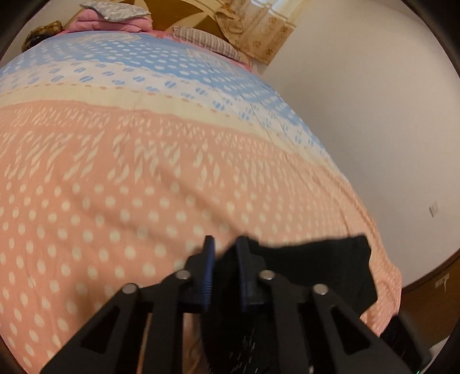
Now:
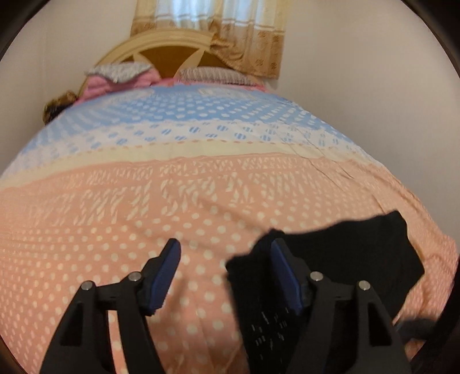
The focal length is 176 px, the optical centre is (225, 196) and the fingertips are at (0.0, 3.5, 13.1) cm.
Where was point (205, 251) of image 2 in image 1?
[158, 244]
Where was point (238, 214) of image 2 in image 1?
[204, 200]
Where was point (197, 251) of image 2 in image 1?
[147, 243]
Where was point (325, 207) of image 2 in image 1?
[298, 211]
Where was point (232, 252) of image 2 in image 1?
[192, 251]
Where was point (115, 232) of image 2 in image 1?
[46, 195]
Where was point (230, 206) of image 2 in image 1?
[195, 187]
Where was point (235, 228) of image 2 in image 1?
[198, 219]
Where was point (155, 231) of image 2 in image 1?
[95, 203]
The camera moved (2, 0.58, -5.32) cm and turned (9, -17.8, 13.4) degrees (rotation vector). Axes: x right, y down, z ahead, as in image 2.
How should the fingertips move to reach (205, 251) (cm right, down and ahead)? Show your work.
In image 1: (158, 244)
Lens distortion: small
Without the rotation = (158, 244) rotated by (-9, 17.8, -13.4) degrees = (229, 280)
Parallax in y = 280 − 251 = 29 px
Pixels from centre = 280 − 196 = 84 px
Depth = (focal length × move down − pixels from centre × move ahead) ÷ parallax = (176 × 0.58 − 84 × (-5.32)) ÷ 29 = (102.08 − (-446.88)) ÷ 29 = 548.96 ÷ 29 = 18.9 cm
Right of the camera ≈ -2.1 cm
Down from the camera ≈ 6.1 cm
From the fingertips = (right, down, depth) − fingertips = (-2.1, 6.1, 18.9) − (0.0, 3.5, 13.1) = (-2.1, 2.6, 5.8) cm
Between the fingers? no
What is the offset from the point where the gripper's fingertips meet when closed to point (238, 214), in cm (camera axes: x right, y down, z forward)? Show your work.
In image 1: (204, 200)
Lens distortion: small
Without the rotation = (204, 200) rotated by (-9, 17.8, -13.4) degrees = (264, 227)
Parallax in x = 264 − 238 = 26 px
Pixels from centre = 264 − 225 = 39 px
Depth = (focal length × move right − pixels from centre × move ahead) ÷ parallax = (176 × 2 − 39 × (-5.32)) ÷ 26 = (352 − (-207.48)) ÷ 26 = 559.48 ÷ 26 = 21.5 cm
Right of the camera = (x − centre x) × depth ÷ focal length = (238 − 225) × 21.5 ÷ 176 = 1.6 cm
Down from the camera = (y − centre y) × depth ÷ focal length = (214 − 196) × 21.5 ÷ 176 = 2.2 cm
From the fingertips = (right, down, depth) − fingertips = (1.6, 2.2, 21.5) − (0.0, 3.5, 13.1) = (1.6, -1.3, 8.4) cm
Between the fingers? no
